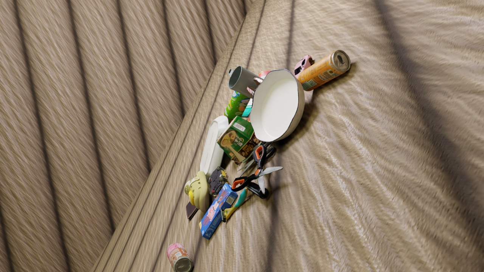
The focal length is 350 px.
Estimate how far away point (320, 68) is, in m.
0.854
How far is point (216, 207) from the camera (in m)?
1.021
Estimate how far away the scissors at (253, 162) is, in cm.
100.0
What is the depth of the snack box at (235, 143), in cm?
106.0
